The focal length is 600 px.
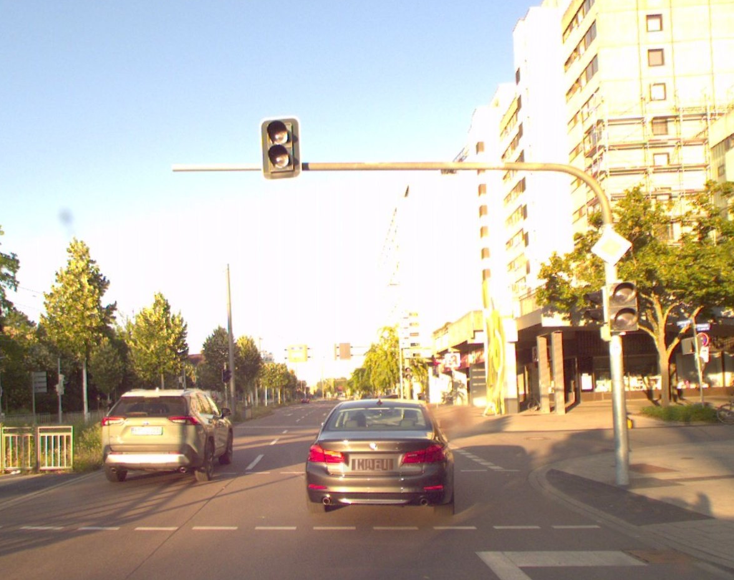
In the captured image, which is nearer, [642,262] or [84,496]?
[84,496]

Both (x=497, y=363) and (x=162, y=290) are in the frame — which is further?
(x=497, y=363)

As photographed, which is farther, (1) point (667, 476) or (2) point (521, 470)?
(2) point (521, 470)

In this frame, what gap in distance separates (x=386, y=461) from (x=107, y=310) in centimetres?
1581

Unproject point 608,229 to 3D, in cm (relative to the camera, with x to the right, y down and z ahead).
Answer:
(370, -86, 1014)

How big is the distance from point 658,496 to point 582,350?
35377 mm

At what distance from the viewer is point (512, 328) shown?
35242 mm

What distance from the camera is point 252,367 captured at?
54.2 metres

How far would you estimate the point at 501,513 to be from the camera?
7546 mm

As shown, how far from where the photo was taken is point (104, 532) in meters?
6.31

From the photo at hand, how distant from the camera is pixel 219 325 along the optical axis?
44935 millimetres

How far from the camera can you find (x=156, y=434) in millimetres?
9357

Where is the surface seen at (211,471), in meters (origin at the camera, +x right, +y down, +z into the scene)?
(-2.86, 3.25, 10.41)

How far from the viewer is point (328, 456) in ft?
21.7

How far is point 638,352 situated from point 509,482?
117 ft

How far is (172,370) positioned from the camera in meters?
27.2

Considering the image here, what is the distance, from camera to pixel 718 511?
725cm

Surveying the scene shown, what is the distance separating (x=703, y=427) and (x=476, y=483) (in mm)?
13479

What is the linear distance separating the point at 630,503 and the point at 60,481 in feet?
30.0

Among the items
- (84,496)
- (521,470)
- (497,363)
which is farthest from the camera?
(497,363)

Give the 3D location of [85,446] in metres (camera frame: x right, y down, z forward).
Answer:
(-7.13, 3.85, 14.19)

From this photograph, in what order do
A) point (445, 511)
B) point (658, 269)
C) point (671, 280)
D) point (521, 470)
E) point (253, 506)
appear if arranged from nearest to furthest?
point (445, 511) → point (253, 506) → point (521, 470) → point (658, 269) → point (671, 280)

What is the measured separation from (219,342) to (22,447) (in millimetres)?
32423
